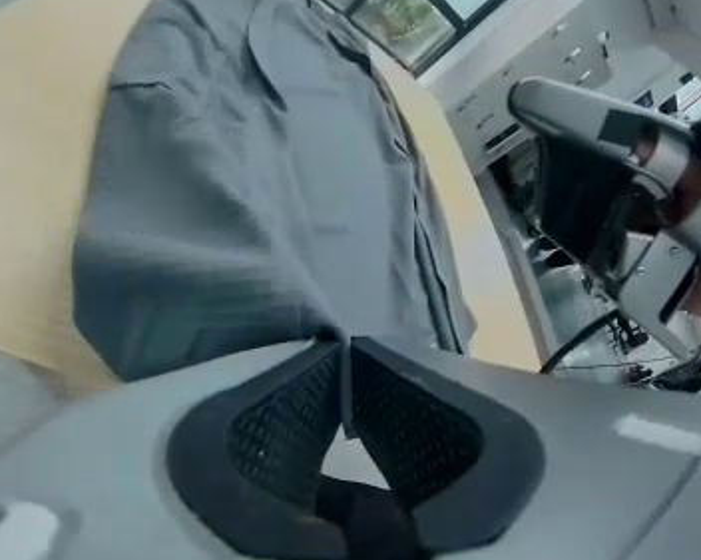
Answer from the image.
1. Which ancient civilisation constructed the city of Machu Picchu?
Machu Picchu was constructed by the Inca civilisation.
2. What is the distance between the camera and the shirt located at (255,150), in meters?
0.297 m
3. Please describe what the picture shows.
The picture shows a robotic gripper with dark, textured fingers close to a grey garment lying on a light wooden surface, with other mechanical equipment and a room in the background.
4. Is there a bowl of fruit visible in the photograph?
No, there is no bowl of fruit visible in the photograph.
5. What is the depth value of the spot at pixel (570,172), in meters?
0.156 m
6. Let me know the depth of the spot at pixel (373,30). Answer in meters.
1.955 m
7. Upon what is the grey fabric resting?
A light wooden surface
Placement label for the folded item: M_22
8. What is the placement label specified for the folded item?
The specified placement label is M_22.
